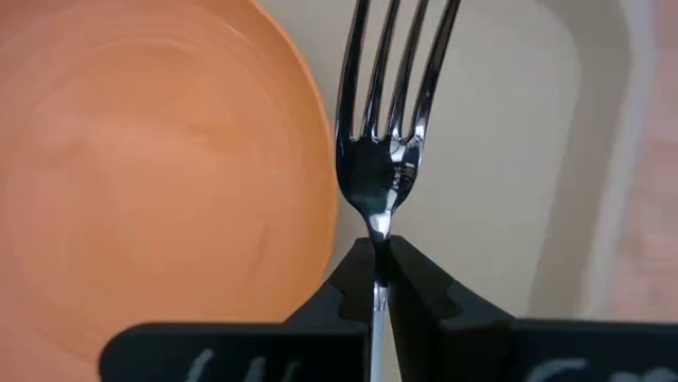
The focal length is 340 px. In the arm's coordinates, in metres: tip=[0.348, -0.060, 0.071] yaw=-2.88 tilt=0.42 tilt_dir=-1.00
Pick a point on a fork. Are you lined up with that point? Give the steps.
Fork: at (377, 160)
Spot straight below the gripper: (378, 234)
Error right in the picture ≈ 0.001 m
Error up in the picture ≈ 0.029 m
Picture right, in the arm's axes = (cos(yaw), sin(yaw)) = (cos(-2.88), sin(-2.88)) = (-0.966, -0.259)
Picture up, in the arm's axes = (-sin(yaw), cos(yaw)) = (0.259, -0.966)
Move = error right · picture right + error up · picture up = 0.001 · (-0.966, -0.259) + 0.029 · (0.259, -0.966) = (0.007, -0.028) m
New position = tip + move = (0.348, -0.060) + (0.007, -0.028) = (0.355, -0.088) m
Length of the move = √(0.007² + (-0.028)²) = 0.029 m
Lined up (within 0.02 m)? 0.029 ≥ 0.02, so no
